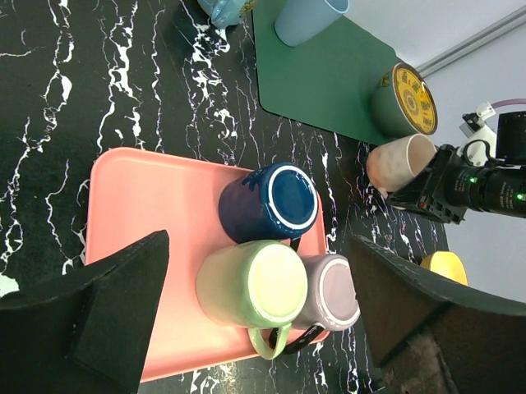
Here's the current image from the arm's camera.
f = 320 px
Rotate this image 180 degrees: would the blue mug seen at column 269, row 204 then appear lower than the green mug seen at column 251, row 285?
yes
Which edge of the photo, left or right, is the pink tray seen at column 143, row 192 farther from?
right
